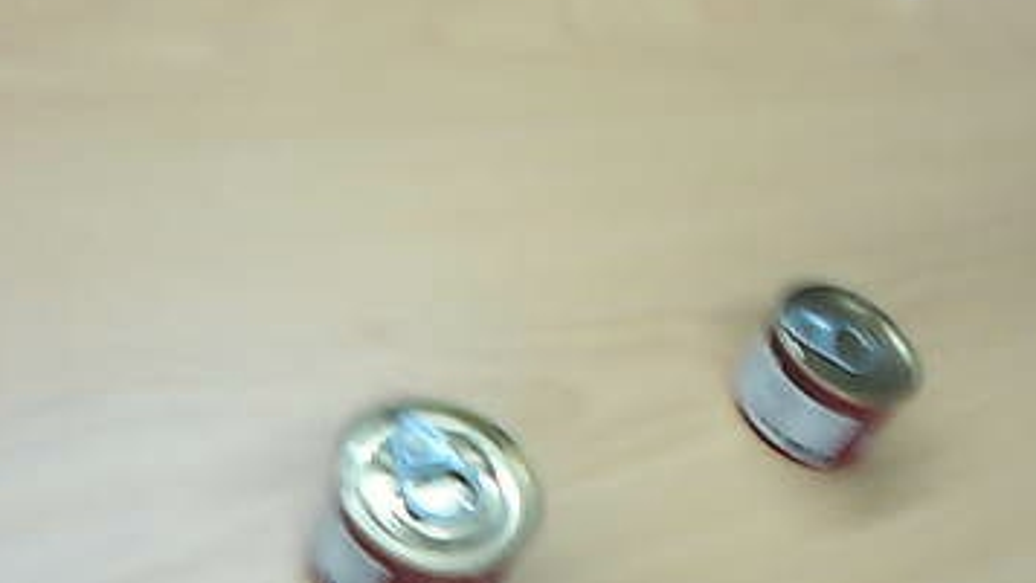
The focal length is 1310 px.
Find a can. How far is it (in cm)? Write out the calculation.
Location: (433, 511)
Opposite edges: (336, 500), (518, 550)
Apparent span = sqrt((518 - 336)^2 + (550 - 500)^2) = 189 px
Physical span ≈ 4.7 cm
Depth = focal length * physical span / apparent span = 1310 * 4.7 / 189 = 32.6 cm
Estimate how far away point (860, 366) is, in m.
0.44
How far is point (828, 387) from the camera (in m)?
0.43
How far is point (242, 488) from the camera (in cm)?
36.6
